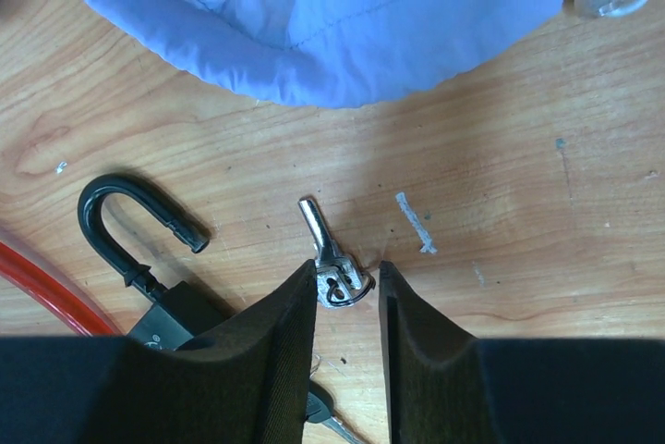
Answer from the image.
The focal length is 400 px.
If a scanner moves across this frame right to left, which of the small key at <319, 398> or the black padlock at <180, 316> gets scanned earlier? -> the small key
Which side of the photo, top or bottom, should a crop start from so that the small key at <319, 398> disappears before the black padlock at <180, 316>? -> bottom
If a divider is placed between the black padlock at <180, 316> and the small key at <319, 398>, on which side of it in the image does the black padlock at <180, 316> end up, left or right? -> left
